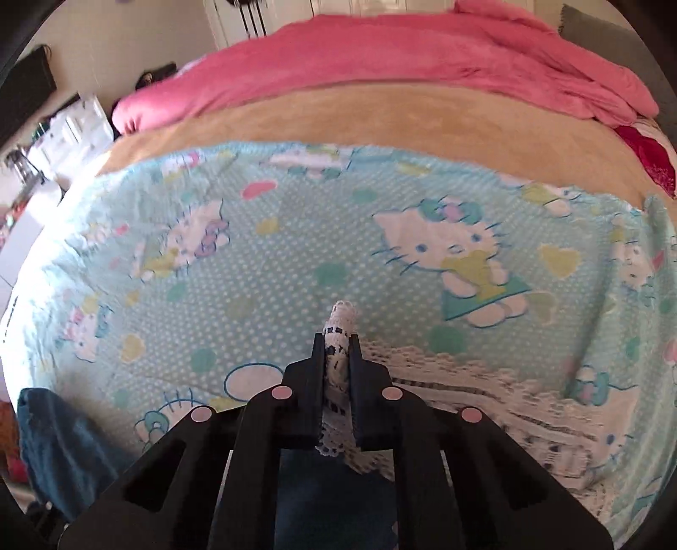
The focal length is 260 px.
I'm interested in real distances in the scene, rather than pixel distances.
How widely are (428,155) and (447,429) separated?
0.236 m

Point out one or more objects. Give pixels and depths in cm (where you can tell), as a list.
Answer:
- lace hem [341, 317]
- beige blanket [381, 110]: 30.6 cm
- pink duvet [423, 55]

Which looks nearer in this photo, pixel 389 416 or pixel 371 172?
pixel 389 416

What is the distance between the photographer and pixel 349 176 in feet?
0.718

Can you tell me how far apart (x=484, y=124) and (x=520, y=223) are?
0.207m

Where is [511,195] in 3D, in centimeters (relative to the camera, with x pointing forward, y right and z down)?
(18.3, 15.4, -7.3)

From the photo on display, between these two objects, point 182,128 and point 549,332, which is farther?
point 182,128

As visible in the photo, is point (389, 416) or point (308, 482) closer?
point (389, 416)

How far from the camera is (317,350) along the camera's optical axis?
0.106 m

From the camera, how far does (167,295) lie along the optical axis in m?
0.180

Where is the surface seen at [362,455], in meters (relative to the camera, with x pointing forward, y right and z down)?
(0.106, 0.013, 0.087)

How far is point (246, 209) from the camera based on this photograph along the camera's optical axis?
0.707 feet

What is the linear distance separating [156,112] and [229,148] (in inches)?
18.59

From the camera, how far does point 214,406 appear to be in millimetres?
129

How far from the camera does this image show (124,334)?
6.55 inches

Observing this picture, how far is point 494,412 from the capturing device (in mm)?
108

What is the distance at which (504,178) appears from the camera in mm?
192

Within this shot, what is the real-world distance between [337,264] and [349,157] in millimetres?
127
